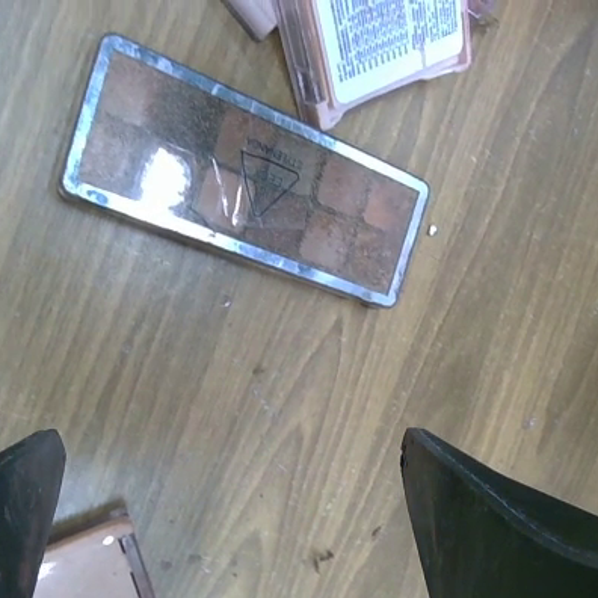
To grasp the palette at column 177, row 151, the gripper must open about 51 mm.
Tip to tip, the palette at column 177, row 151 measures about 127 mm.
